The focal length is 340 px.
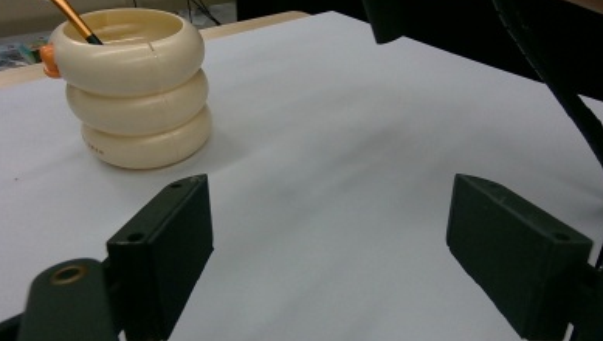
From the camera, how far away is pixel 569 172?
12.40 inches

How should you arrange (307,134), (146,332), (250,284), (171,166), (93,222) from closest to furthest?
(146,332) → (250,284) → (93,222) → (171,166) → (307,134)

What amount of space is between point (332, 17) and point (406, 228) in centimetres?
51.6

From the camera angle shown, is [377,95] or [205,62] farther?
[205,62]

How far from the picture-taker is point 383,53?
51.3 centimetres

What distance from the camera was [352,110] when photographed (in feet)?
1.22

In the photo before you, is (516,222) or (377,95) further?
(377,95)

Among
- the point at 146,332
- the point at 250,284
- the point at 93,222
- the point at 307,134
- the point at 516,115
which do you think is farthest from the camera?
the point at 516,115

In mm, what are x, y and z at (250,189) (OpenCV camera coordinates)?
(-40, 15, 263)

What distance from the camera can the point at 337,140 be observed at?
0.33m

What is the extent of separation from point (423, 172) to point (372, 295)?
5.38 inches

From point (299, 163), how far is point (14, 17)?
5.486 feet

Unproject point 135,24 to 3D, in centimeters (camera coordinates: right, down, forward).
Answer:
(-13.6, -12.0, 27.6)

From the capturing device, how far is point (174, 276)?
2.87 inches

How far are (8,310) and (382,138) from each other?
0.990ft

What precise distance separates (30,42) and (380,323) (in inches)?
91.86

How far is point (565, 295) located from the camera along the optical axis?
0.07m

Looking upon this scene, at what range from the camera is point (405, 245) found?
23.4 cm

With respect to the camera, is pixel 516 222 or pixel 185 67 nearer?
pixel 516 222

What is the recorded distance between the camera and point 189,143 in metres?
0.27

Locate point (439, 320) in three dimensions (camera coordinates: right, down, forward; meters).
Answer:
(0.080, 0.087, 0.194)

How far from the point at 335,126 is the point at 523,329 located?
0.924 feet

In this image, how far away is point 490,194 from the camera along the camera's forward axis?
0.09 m
